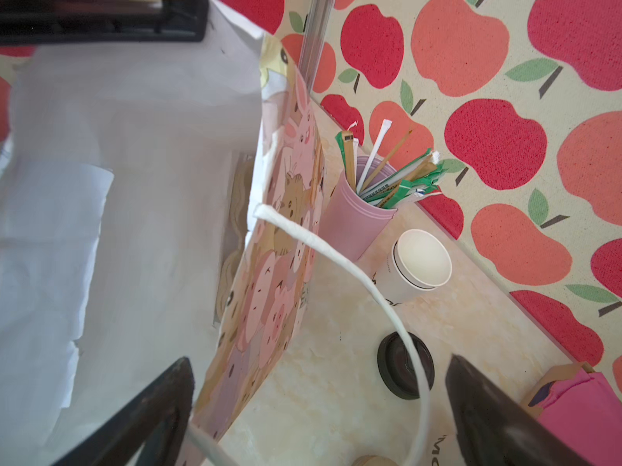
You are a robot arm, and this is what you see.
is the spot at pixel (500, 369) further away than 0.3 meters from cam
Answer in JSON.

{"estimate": true}

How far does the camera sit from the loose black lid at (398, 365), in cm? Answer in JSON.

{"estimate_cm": 39.0}

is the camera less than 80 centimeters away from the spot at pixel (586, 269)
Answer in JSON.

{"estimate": true}

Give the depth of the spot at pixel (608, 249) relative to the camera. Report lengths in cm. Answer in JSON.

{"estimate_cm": 43.1}

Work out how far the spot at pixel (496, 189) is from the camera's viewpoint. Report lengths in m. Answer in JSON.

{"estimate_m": 0.521}

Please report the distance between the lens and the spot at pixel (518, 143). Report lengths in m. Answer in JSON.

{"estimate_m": 0.463}

